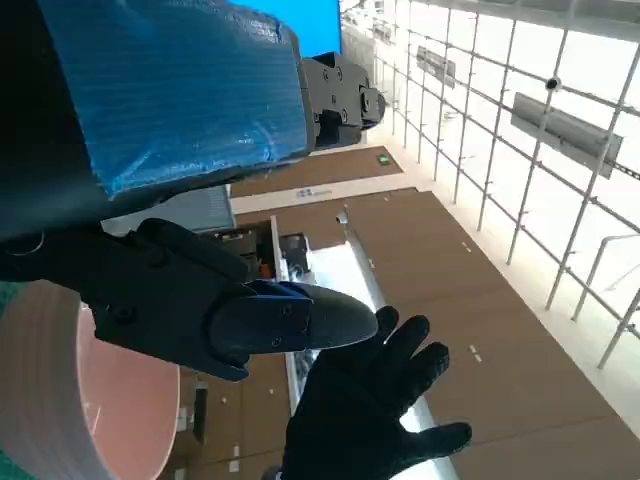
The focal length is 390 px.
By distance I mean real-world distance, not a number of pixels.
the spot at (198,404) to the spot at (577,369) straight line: 220 cm
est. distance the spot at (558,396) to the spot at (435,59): 348 cm
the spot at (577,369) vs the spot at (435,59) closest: the spot at (577,369)
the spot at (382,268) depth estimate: 302 cm
